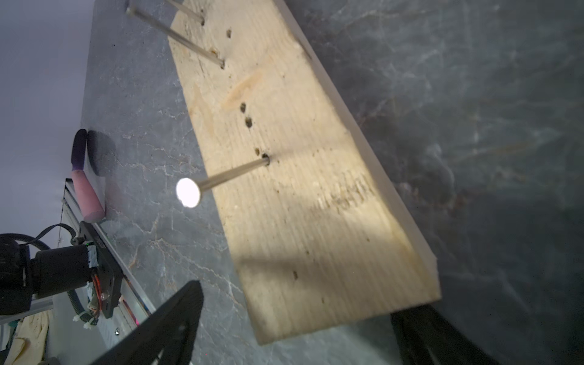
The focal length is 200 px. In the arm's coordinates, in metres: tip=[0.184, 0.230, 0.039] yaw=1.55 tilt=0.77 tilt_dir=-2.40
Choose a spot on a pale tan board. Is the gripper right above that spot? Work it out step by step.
Pale tan board: pixel (335, 260)
Spot straight below the gripper: (294, 294)
Offset right in the image ≈ 0.021 m
Offset up in the image ≈ 0.018 m
Image right, in the arm's axes = (cos(yaw), sin(yaw)) = (cos(1.55), sin(1.55)) = (0.021, 1.000)
Image up, in the arm's axes = (-sin(yaw), cos(yaw)) = (-1.000, 0.021)
Move = offset right × image right + offset up × image up = 0.021 × (0.021, 1.000) + 0.018 × (-1.000, 0.021) = (-0.018, 0.021) m
Target = tip + move = (0.184, 0.230) + (-0.018, 0.021) = (0.166, 0.251) m
Length of the move = √((-0.018)² + 0.021²) = 0.028 m
Lined up (within 0.02 m)? 0.028 ≥ 0.02, so no
